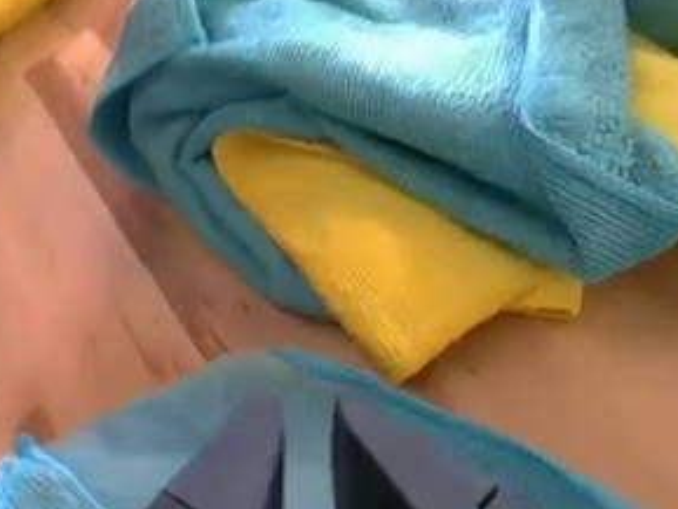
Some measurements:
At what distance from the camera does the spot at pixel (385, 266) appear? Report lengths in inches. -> about 9.0 inches
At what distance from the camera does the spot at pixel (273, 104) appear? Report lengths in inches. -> about 10.2 inches
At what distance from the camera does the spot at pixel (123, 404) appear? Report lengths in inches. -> about 9.8 inches
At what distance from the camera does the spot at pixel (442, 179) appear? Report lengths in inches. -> about 9.2 inches
